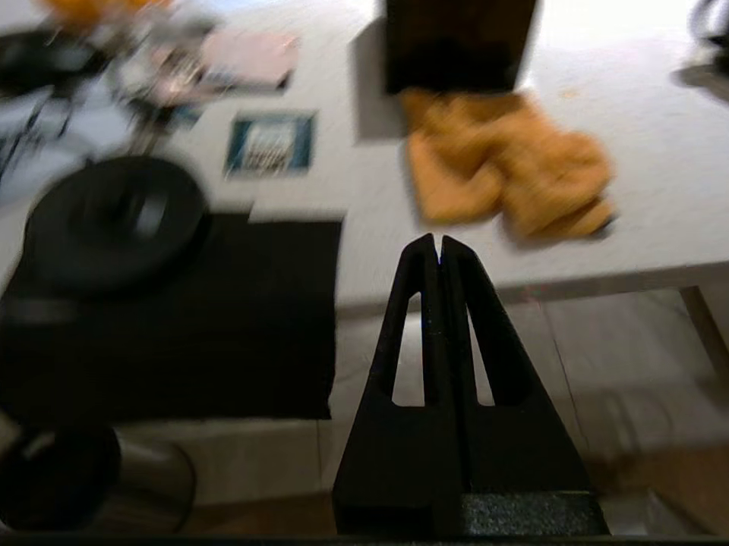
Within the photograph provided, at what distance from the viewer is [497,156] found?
365 mm

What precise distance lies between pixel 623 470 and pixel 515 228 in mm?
949

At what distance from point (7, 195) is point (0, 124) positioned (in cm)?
8.8

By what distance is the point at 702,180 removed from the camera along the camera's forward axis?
375 mm

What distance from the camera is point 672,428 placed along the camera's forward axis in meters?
1.076

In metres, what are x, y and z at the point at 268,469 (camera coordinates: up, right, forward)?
(-0.423, -0.204, 1.071)

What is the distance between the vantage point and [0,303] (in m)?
0.336

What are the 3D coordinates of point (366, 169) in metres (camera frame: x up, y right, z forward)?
(0.084, 0.003, 0.405)

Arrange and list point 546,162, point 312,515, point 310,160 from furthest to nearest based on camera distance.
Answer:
point 312,515 > point 310,160 > point 546,162

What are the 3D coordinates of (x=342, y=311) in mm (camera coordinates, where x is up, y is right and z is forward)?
(-26, -14, 335)

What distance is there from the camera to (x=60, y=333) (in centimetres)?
32.0

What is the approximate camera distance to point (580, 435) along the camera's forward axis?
3.563 feet

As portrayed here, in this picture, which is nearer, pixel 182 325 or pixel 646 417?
pixel 182 325

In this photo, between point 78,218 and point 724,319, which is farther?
point 724,319

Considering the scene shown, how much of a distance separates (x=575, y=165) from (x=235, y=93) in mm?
301

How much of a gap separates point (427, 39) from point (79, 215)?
292mm

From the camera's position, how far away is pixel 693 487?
101.8cm

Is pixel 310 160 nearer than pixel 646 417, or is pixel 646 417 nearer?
pixel 310 160

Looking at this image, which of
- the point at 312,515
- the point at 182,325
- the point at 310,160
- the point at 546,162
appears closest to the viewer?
the point at 182,325

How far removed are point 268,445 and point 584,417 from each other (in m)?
0.717

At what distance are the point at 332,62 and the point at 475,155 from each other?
193 millimetres

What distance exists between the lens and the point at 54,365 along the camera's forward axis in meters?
0.326

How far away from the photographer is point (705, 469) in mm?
1033
